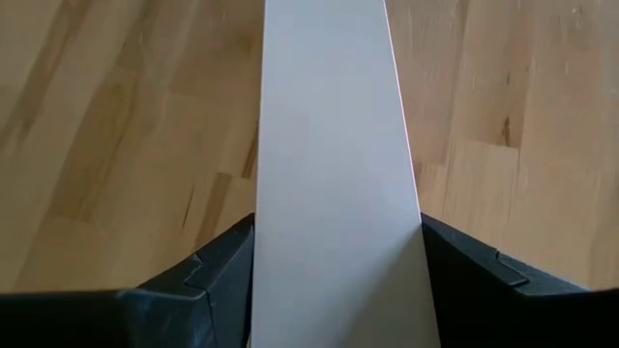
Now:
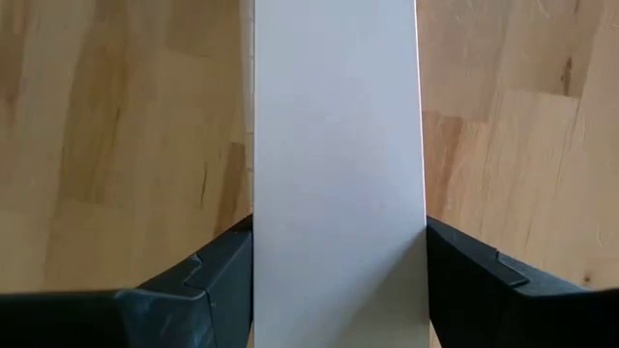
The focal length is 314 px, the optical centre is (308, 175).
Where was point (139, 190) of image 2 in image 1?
[126, 211]
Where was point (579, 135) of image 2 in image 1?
[523, 180]
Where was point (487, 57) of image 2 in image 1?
[441, 112]
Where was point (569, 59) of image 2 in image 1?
[507, 118]
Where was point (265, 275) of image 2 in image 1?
moved
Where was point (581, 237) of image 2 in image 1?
hidden
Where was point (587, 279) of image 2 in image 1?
hidden
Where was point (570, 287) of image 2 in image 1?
on the gripper
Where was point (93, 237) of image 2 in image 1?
[72, 254]
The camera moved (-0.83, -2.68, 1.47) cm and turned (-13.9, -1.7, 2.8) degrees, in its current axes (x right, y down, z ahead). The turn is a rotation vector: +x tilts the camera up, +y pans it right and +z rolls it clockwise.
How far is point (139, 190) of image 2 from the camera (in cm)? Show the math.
In image 1: (126, 211)
Lens distortion: small
Without the rotation = (126, 211) rotated by (13.9, 1.7, -2.8) degrees = (139, 143)
Parallax in y = 143 - 190 = -47 px
Pixels from centre = 143 - 175 = -32 px
Depth = (focal length × move down - pixels from centre × move ahead) / parallax = (314 × (-2.68) - (-32) × 1.47) / (-47) = (-841.52 - (-47.04)) / (-47) = -794.48 / (-47) = 16.9 cm
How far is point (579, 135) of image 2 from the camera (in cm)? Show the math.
In image 1: (523, 180)
Lens distortion: small
Without the rotation = (523, 180) rotated by (13.9, 1.7, -2.8) degrees = (542, 90)
Parallax in y = 90 - 135 = -45 px
Pixels from centre = 90 - 175 = -85 px
Depth = (focal length × move down - pixels from centre × move ahead) / parallax = (314 × (-2.68) - (-85) × 1.47) / (-45) = (-841.52 - (-124.95)) / (-45) = -716.57 / (-45) = 15.9 cm
